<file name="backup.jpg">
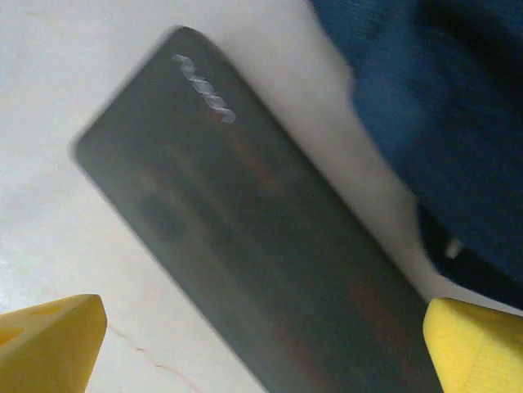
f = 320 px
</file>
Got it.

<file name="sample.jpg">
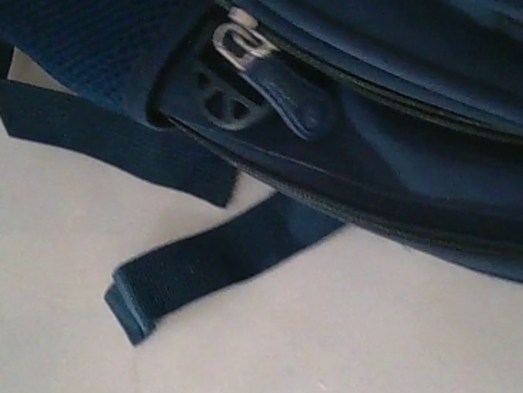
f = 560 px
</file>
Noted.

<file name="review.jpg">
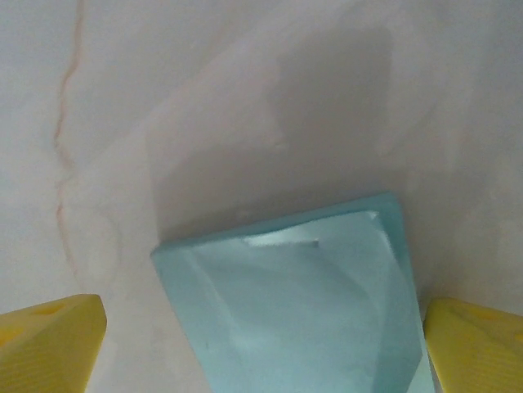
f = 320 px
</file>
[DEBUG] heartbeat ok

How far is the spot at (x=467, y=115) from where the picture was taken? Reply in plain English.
The camera sees the spot at (x=467, y=115) at a depth of 76 mm.
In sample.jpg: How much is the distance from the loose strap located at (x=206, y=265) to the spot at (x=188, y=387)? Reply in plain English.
The distance from the loose strap located at (x=206, y=265) to the spot at (x=188, y=387) is 52 mm.
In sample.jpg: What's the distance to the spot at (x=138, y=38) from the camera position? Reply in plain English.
The distance between the lens and the spot at (x=138, y=38) is 168 mm.
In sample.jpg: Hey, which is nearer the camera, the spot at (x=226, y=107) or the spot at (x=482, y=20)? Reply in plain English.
Of the spot at (x=226, y=107) and the spot at (x=482, y=20), the shallower in depth is the spot at (x=482, y=20).
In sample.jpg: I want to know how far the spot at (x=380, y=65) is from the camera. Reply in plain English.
Seen from the camera, the spot at (x=380, y=65) lies at a depth of 121 mm.
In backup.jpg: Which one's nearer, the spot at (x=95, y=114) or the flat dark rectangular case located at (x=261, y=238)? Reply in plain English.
Between the spot at (x=95, y=114) and the flat dark rectangular case located at (x=261, y=238), the lens is nearest to the flat dark rectangular case located at (x=261, y=238).
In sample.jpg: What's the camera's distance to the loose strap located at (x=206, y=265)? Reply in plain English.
The depth of the loose strap located at (x=206, y=265) is 207 mm.
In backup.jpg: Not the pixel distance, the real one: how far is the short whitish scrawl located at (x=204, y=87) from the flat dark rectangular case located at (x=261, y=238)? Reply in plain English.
Taking depth into account, the short whitish scrawl located at (x=204, y=87) and the flat dark rectangular case located at (x=261, y=238) are 56 mm apart.
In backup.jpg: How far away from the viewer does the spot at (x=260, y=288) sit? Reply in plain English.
The picture puts the spot at (x=260, y=288) at a depth of 123 mm.
